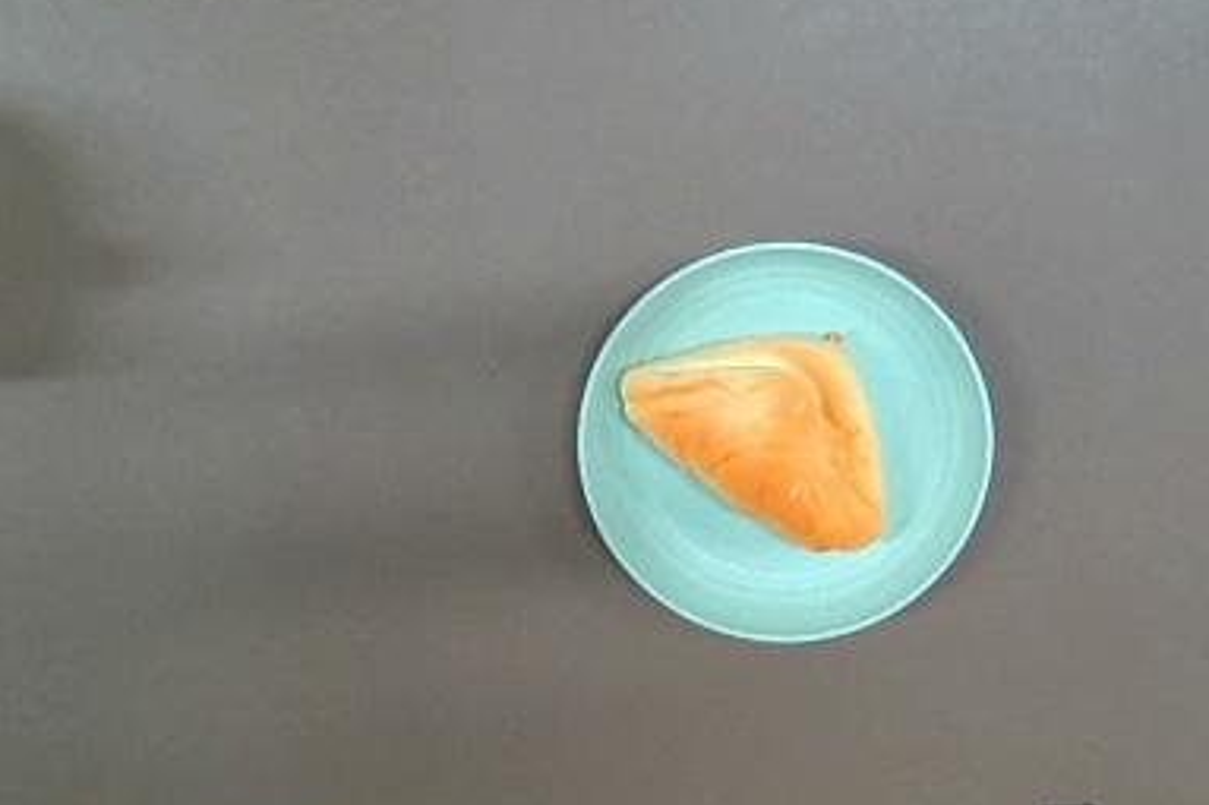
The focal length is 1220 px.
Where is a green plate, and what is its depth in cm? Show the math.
Pixel: (702, 557)
Edge pixels: (579, 443), (992, 443)
Apparent size = 992 - 579 = 413 px
True size ≈ 20.1 cm
Depth = focal length * true size / apparent size = 1220 * 20.1 / 413 = 59.4 cm
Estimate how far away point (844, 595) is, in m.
0.610
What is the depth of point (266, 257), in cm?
58.9
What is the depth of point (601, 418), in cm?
58.9
